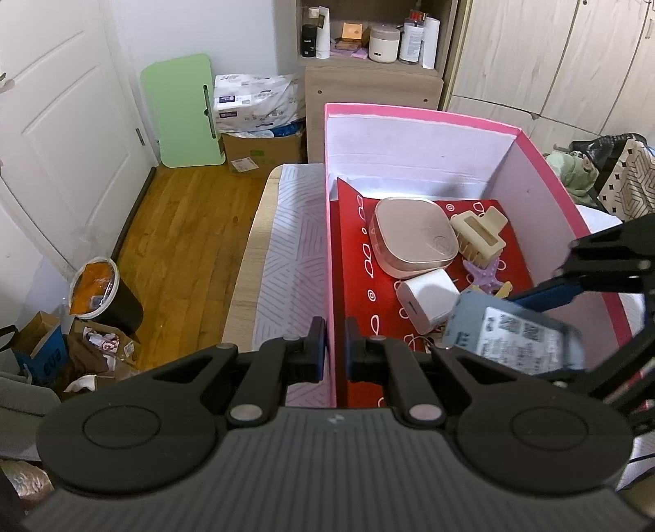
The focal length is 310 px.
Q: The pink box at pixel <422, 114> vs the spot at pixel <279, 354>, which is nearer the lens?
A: The spot at pixel <279, 354>
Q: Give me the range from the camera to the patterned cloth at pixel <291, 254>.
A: 293 millimetres
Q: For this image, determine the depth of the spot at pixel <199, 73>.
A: 1114 millimetres
